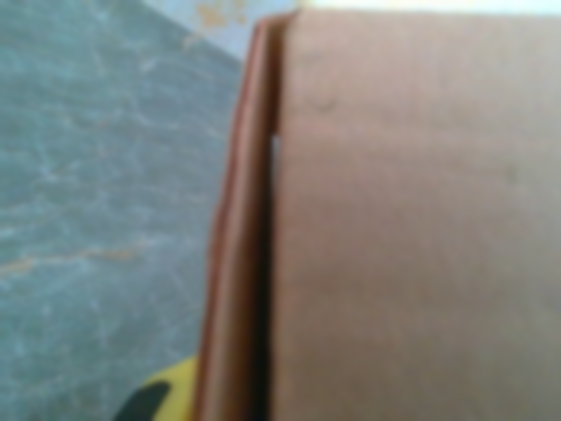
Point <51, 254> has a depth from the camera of 16.3 centimeters.
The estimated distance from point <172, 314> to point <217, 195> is 9.5 centimeters.
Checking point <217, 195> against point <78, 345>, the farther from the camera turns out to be point <217, 195>.
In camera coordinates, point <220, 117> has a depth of 30.0 centimeters.
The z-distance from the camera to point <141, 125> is 23.9 centimeters.
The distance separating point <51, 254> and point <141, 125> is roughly 11.1 centimeters.
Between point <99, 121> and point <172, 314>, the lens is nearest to point <172, 314>.
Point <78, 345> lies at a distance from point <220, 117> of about 20.8 centimeters.
